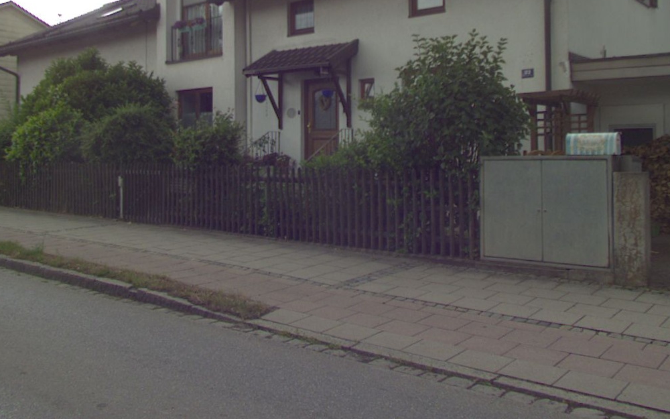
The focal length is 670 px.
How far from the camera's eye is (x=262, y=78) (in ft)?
47.8

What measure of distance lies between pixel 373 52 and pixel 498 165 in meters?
6.65

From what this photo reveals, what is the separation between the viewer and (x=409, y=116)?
8457mm

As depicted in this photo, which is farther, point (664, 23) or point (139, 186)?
point (664, 23)

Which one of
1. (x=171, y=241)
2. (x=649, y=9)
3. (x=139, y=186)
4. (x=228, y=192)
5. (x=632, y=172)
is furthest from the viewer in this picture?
(x=649, y=9)

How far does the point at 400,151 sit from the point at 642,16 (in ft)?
30.3

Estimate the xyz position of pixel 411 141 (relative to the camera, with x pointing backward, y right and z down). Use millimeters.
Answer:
(-8254, 925, -813)

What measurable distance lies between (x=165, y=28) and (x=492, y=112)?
460 inches

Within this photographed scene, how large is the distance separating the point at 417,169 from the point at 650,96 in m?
5.65

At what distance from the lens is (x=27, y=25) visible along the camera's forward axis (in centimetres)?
3315

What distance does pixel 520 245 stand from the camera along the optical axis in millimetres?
7429

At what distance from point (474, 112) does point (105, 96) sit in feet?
32.5

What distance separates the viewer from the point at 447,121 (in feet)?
25.9

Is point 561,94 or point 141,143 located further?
point 141,143

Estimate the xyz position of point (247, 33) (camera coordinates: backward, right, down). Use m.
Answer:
(-15.62, -2.10, -4.09)

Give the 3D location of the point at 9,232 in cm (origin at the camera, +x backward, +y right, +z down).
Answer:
(-1069, -538, 40)

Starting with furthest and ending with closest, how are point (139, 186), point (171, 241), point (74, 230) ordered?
1. point (139, 186)
2. point (74, 230)
3. point (171, 241)

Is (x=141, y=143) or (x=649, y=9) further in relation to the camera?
(x=649, y=9)

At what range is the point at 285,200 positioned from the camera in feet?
31.4

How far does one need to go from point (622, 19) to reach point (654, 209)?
8173mm

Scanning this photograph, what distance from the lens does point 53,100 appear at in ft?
47.4

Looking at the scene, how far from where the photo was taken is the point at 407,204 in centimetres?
830

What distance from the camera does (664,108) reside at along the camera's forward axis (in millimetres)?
11698
